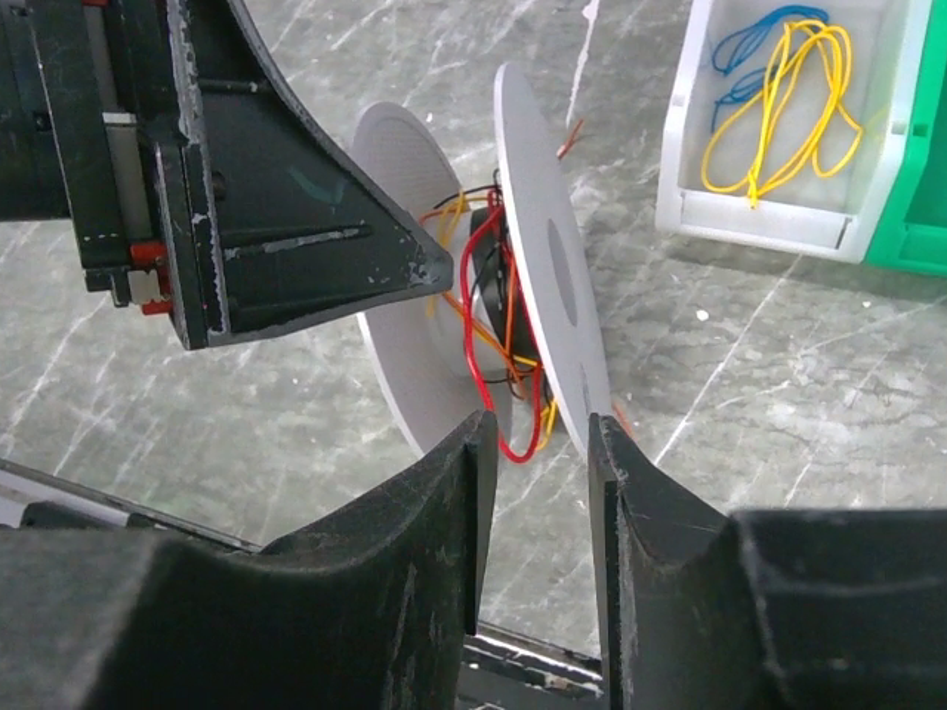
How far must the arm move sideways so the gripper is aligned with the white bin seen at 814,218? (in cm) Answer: Right: 14.3 cm
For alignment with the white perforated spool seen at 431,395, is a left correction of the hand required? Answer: Yes
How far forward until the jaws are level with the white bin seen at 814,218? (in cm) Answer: 20.5 cm
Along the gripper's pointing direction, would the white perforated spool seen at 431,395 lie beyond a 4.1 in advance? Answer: No
